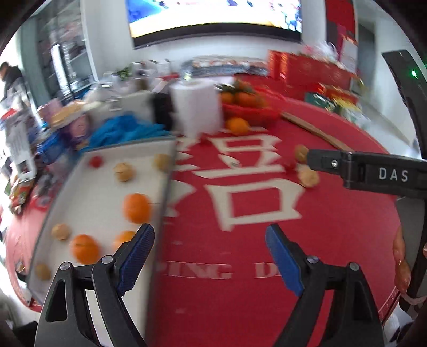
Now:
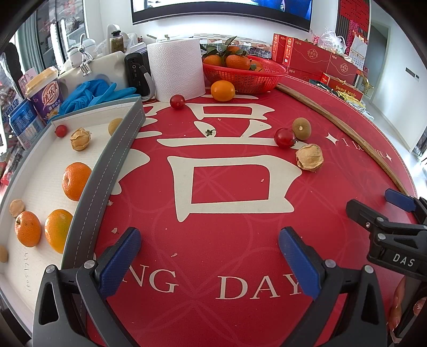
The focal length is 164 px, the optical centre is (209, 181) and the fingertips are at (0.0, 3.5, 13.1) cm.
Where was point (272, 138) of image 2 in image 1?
[280, 165]
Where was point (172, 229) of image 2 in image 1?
[219, 237]
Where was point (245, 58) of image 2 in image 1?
[253, 96]
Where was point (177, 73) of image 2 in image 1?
[199, 113]
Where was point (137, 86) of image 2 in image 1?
[166, 124]
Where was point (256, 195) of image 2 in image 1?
[273, 208]
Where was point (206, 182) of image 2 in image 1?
[238, 202]
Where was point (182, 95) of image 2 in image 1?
[206, 132]
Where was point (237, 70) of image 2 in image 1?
[248, 109]
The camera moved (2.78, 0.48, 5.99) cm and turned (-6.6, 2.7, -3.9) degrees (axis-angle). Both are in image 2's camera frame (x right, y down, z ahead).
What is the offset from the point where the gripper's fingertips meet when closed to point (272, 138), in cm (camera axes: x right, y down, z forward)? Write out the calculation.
Same point in image 1: (280, 165)
Lens distortion: too large to triangulate
Depth ≈ 17.8 cm
Right of the camera ≈ 7.4 cm
Down from the camera ≈ -5.1 cm
From the fingertips = (right, down, depth) − fingertips = (7.4, -5.1, 17.8) − (0.0, 3.5, 13.1) = (7.4, -8.6, 4.7) cm
Is that point where the fingertips would close? no
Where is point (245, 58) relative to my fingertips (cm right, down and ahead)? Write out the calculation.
Same point in image 1: (253, 96)
Lens distortion: too large to triangulate
Depth ≈ 20.6 cm
Right of the camera ≈ 5.8 cm
Down from the camera ≈ -19.9 cm
From the fingertips = (right, down, depth) − fingertips = (5.8, -19.9, 20.6) − (0.0, 3.5, 13.1) = (5.8, -23.4, 7.5) cm
Is that point where the fingertips would close? no
